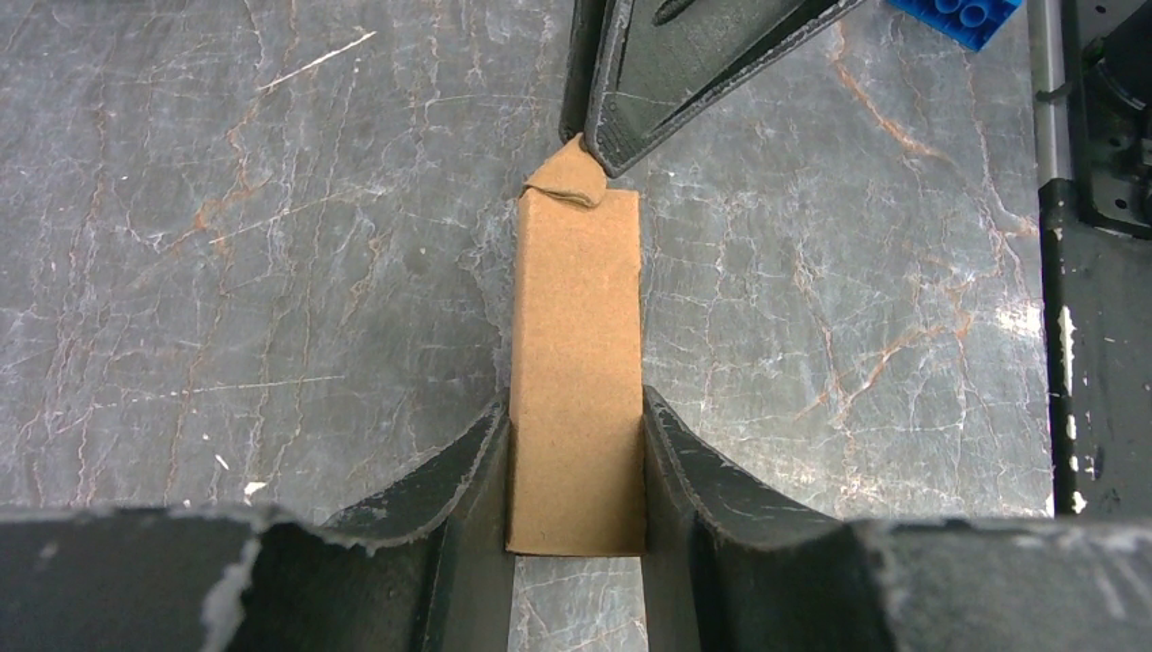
Range to the box @ (576, 367)? Answer in a sentence.
Relative to the camera, the box @ (576, 367) sits at a depth of 0.122 m.
Width of the box @ (576, 367) please. Answer in a sentence.
The real width of the box @ (576, 367) is roughly 0.027 m.
